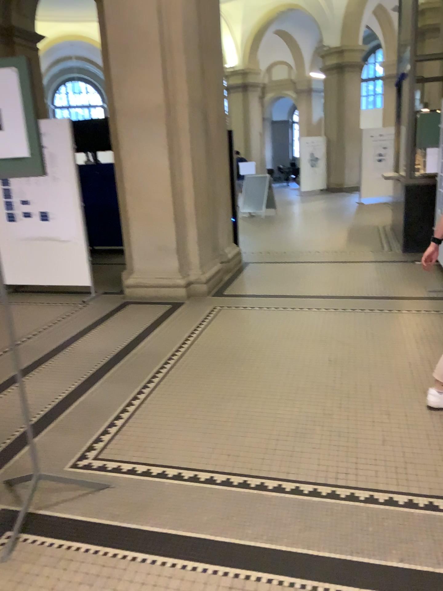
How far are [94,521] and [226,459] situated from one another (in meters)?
0.67

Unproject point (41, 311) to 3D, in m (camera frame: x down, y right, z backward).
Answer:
(0.23, -1.81, -4.97)

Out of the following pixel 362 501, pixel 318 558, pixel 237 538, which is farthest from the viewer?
pixel 362 501

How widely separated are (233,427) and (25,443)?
111 centimetres

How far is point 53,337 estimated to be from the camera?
4.20 metres

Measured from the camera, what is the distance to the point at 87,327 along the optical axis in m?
4.39

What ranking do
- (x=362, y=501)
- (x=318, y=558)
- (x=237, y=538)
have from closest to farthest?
1. (x=318, y=558)
2. (x=237, y=538)
3. (x=362, y=501)

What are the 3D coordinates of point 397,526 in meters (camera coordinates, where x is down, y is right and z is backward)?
(0.92, 0.69, -1.92)

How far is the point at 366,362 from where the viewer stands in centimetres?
340

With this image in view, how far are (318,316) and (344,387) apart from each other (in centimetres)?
138

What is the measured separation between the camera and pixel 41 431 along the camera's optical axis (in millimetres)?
2730

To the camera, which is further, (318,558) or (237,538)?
(237,538)

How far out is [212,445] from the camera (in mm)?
2527

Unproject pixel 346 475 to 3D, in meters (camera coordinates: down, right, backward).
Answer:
(0.85, 0.57, -2.23)

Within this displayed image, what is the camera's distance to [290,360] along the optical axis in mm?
3504

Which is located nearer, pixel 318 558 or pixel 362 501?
pixel 318 558

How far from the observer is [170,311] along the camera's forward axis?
4.74 m

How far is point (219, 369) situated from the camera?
341 centimetres

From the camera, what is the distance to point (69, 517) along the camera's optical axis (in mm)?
2070

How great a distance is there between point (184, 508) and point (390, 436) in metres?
1.12

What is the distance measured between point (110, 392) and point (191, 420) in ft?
2.16

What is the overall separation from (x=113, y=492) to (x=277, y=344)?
1.90 meters
